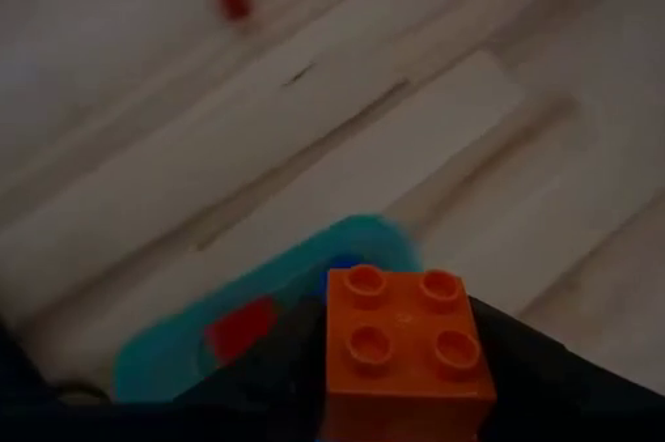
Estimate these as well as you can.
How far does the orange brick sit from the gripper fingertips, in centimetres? approximately 2.8 cm
